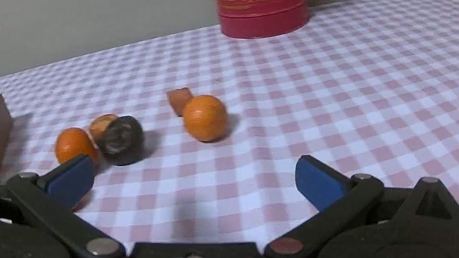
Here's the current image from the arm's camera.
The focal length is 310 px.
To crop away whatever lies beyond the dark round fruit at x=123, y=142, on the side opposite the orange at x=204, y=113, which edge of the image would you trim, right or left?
left

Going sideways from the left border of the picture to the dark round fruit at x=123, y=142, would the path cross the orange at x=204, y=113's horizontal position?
no

